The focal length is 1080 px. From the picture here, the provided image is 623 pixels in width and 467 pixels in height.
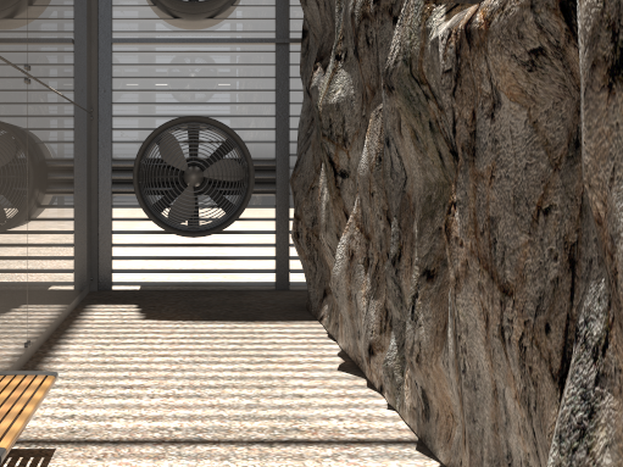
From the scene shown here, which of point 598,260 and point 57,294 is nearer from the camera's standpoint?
point 598,260

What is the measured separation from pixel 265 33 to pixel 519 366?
37.6ft

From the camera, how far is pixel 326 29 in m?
12.0

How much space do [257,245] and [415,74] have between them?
9454 mm

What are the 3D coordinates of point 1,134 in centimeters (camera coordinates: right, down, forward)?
(-232, -74, 789)

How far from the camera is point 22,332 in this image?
29.4ft

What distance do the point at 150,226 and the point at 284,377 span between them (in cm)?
706

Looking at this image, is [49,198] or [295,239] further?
[295,239]

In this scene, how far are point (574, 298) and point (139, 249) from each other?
11782 millimetres

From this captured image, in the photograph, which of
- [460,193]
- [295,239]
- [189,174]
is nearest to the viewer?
[460,193]

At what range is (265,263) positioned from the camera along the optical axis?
15.8 m

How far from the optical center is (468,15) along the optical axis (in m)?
5.22

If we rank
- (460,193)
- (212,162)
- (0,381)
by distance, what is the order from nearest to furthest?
(460,193)
(0,381)
(212,162)

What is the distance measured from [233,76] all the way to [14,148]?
24.3 feet

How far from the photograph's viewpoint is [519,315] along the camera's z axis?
187 inches

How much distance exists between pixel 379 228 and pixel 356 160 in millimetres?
1274

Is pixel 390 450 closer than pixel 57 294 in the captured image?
Yes

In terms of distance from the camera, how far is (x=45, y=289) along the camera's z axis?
34.1 feet

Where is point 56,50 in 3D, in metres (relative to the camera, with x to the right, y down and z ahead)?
(-2.68, -1.92, 11.11)

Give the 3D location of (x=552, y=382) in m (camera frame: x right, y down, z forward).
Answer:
(0.93, 0.58, 4.40)

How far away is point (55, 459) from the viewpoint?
6.23 metres

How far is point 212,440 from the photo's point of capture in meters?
6.77

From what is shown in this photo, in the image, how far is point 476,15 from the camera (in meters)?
5.06
